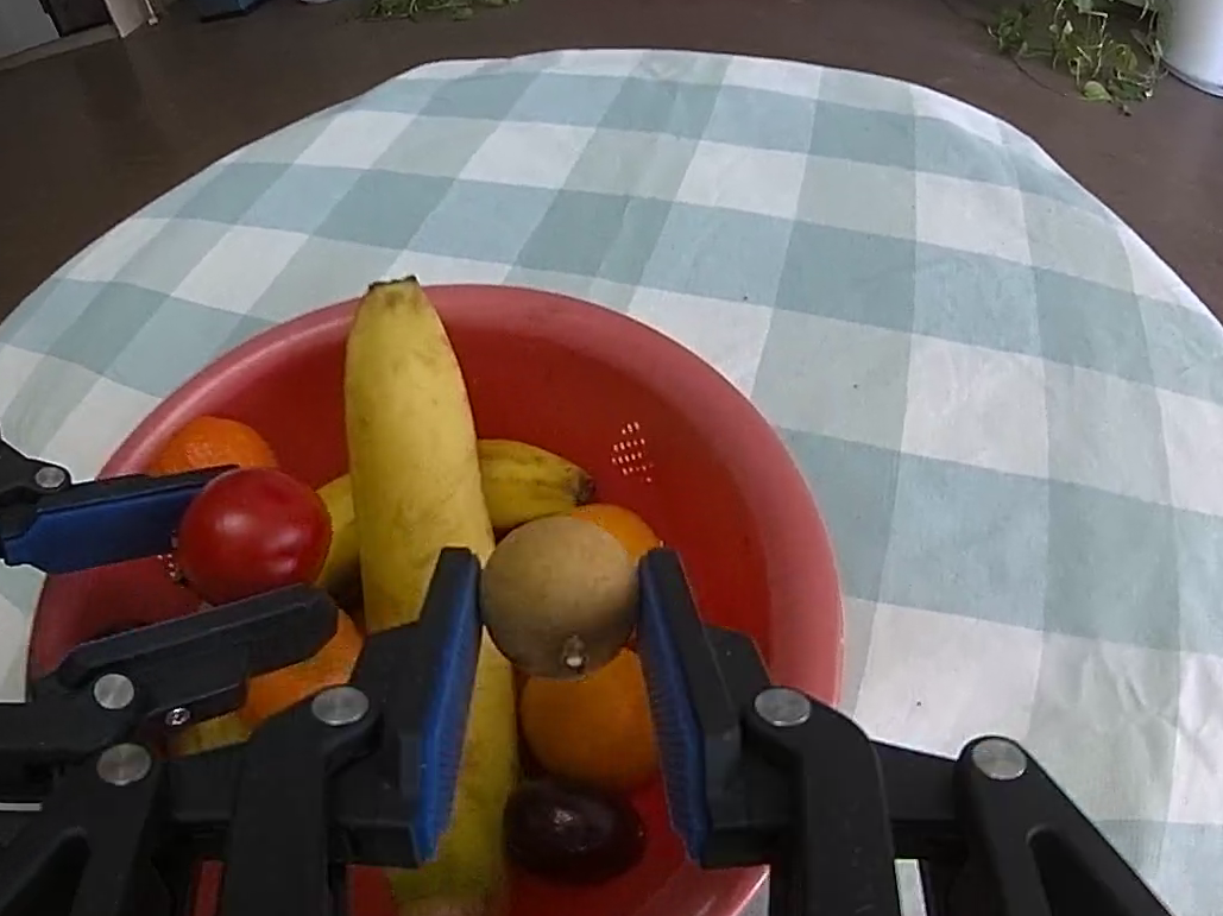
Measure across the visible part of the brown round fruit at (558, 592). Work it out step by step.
True size: about 2.5 cm
Edges: (558, 516), (558, 676)
Apparent size = 676 - 516 = 160 px
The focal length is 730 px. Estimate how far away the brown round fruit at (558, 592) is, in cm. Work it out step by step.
Distance = focal length * true size / apparent size = 730 * 2.5 / 160 = 11.4 cm
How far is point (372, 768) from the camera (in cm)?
7.1
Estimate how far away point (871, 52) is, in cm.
130.5
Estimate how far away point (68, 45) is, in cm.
241.4
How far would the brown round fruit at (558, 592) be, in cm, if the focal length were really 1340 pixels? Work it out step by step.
Distance = focal length * true size / apparent size = 1340 * 2.5 / 160 = 20.9 cm
